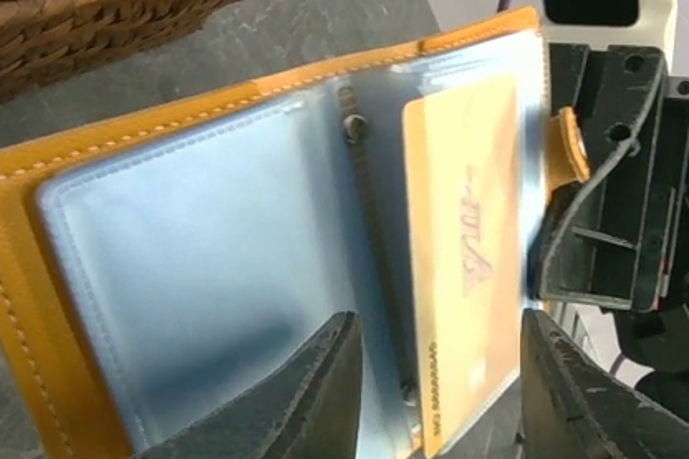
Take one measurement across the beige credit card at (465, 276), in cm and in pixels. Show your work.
True size ≈ 8.5 cm
Opposite edges: (458, 88), (471, 422)
Apparent size = √((471 - 458)² + (422 - 88)²) = 334 px
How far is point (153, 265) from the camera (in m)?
0.119
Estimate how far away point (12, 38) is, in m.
0.157
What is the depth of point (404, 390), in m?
0.171
